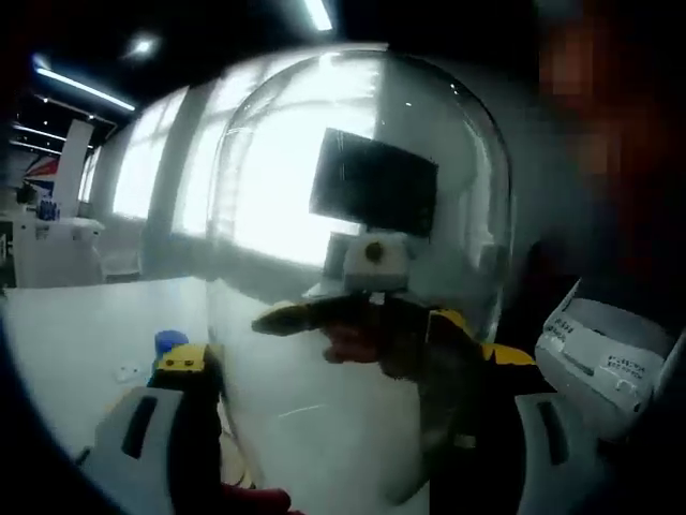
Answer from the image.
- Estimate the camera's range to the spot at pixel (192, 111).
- The camera is 1.66 metres from the spot at pixel (192, 111).
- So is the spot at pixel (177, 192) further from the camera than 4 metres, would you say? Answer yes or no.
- No
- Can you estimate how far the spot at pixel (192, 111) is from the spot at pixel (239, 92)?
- Best guess: 0.70 metres.
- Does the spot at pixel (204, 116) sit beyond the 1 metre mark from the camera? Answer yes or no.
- Yes
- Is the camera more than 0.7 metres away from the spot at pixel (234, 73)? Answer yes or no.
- Yes
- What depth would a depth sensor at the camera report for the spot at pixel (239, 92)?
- It's 1.54 metres away.
